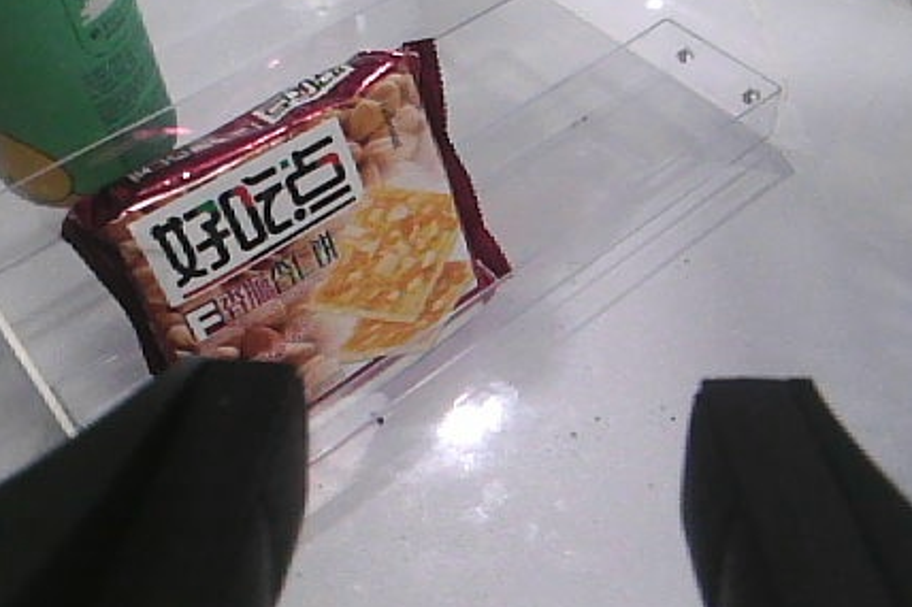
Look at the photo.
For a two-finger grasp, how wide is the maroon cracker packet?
14cm
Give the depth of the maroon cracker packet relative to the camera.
38cm
